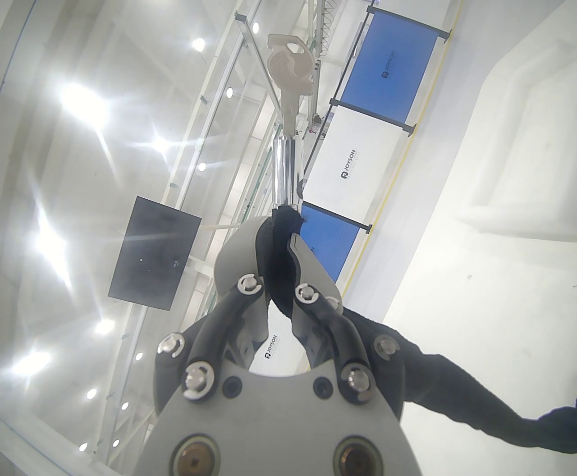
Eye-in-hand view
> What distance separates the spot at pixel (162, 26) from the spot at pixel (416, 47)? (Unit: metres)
3.888 m
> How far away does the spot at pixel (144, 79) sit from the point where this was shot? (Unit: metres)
3.349 m
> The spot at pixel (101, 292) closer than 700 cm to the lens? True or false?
True
